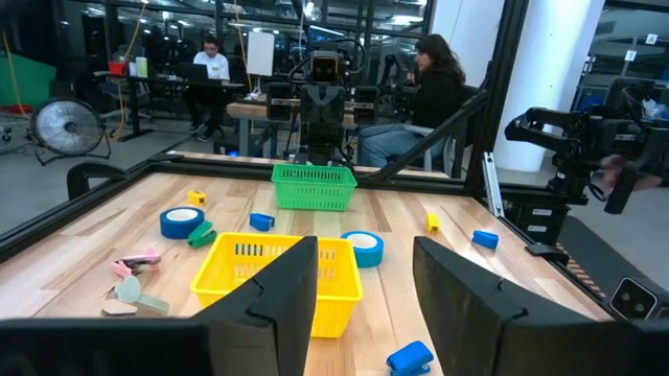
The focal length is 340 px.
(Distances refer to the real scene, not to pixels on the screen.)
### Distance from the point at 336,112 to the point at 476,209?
385 millimetres

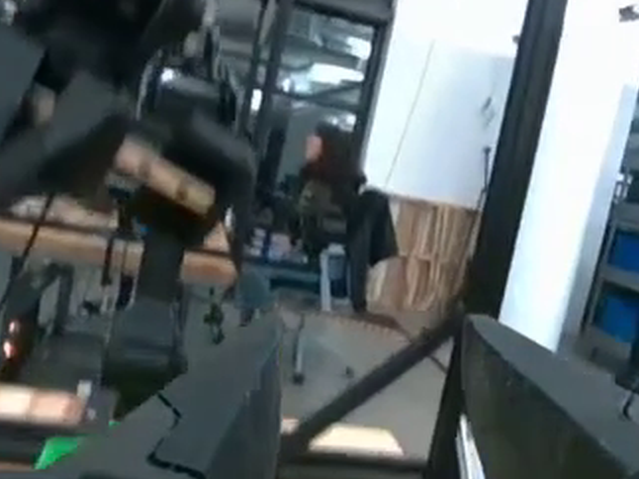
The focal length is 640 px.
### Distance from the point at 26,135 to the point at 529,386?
223 millimetres

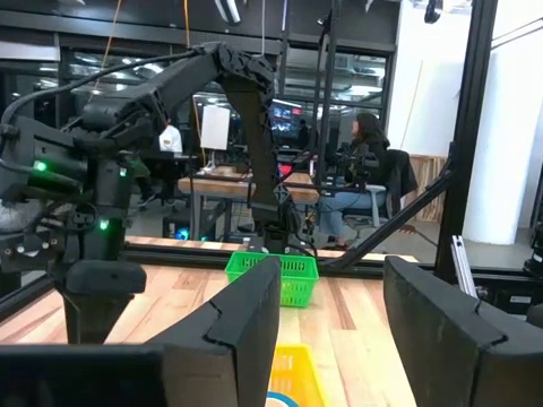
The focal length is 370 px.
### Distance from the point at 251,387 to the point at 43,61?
6157 millimetres

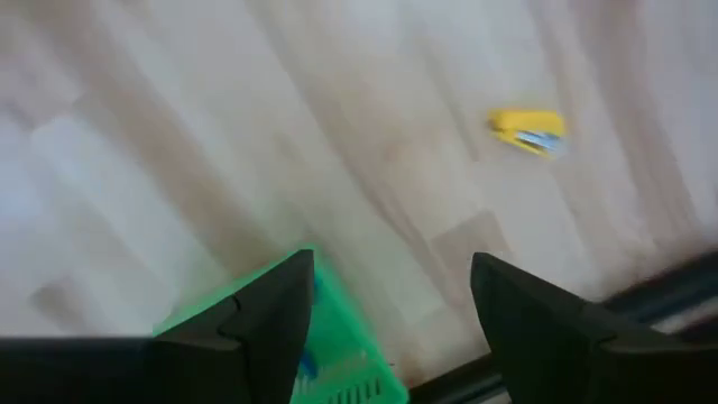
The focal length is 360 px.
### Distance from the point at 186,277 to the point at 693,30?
336 millimetres

